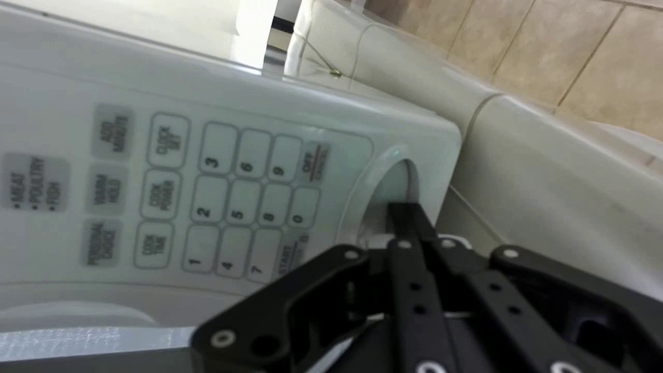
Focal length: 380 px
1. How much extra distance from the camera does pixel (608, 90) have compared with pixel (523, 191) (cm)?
92
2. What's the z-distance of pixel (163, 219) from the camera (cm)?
13
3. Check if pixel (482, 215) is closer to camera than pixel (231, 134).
no
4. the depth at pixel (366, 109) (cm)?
15
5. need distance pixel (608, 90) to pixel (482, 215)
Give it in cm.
118
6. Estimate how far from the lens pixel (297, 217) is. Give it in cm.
15
